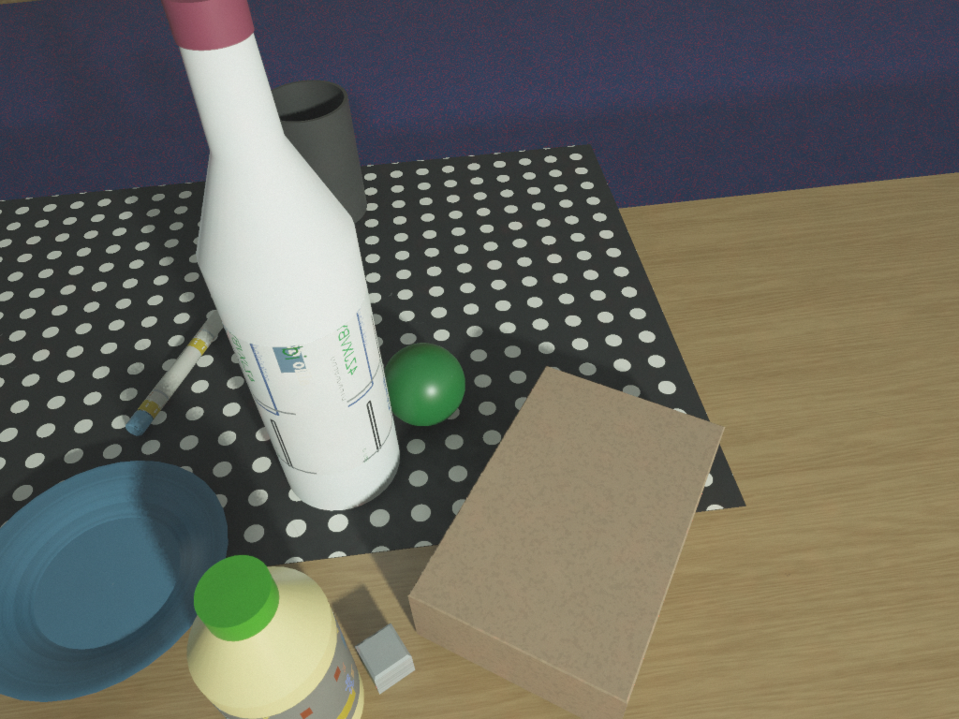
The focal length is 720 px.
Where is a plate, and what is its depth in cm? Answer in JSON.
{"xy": [102, 577], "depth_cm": 42.8}
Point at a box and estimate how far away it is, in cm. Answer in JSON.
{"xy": [568, 543], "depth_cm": 38.1}
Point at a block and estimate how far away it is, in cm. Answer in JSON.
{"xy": [385, 658], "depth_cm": 37.2}
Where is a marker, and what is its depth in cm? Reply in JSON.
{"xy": [174, 375], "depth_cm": 52.7}
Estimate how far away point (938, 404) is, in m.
0.499
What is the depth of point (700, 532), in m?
0.439
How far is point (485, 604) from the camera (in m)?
0.360
